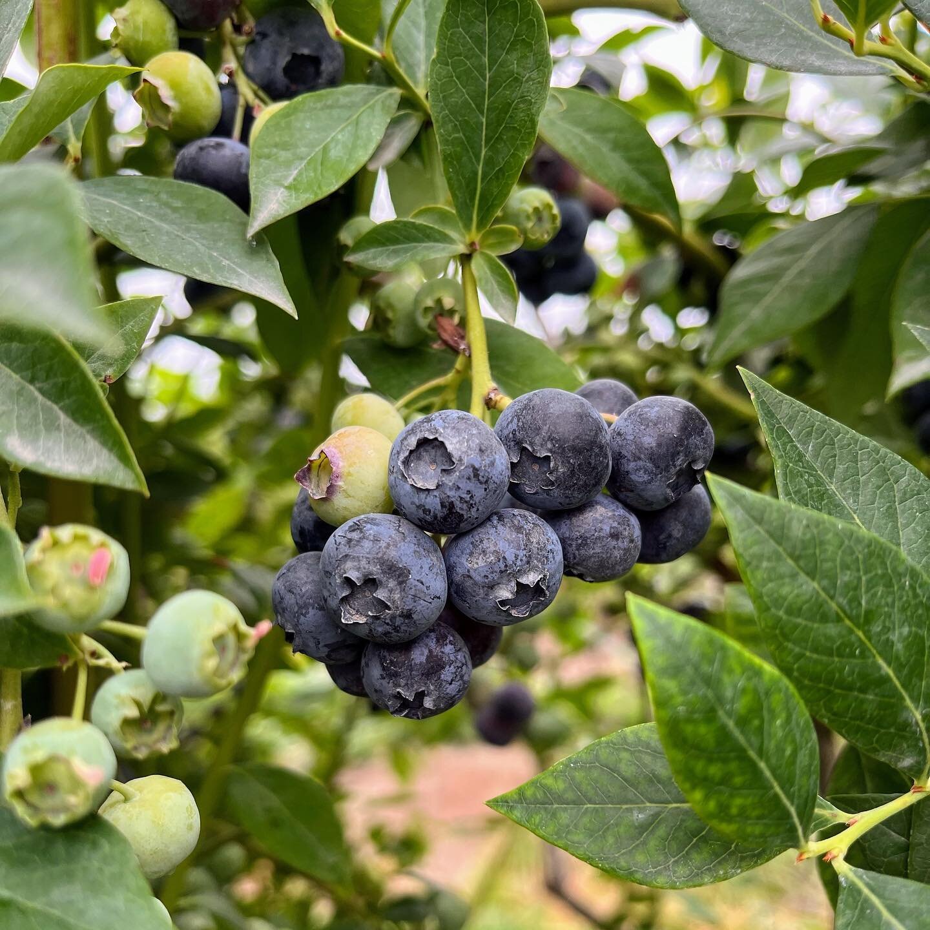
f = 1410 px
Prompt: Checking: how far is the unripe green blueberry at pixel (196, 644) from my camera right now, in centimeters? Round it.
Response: 17 centimeters

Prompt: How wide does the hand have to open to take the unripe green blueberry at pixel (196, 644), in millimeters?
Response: 13 millimeters

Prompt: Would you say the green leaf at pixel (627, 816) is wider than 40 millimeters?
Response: no

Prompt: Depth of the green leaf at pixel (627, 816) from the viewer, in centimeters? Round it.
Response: 19 centimeters

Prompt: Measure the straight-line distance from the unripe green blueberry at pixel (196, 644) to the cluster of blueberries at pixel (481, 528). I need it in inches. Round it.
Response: 2 inches

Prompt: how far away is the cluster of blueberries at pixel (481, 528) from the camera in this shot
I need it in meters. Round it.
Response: 0.19 meters

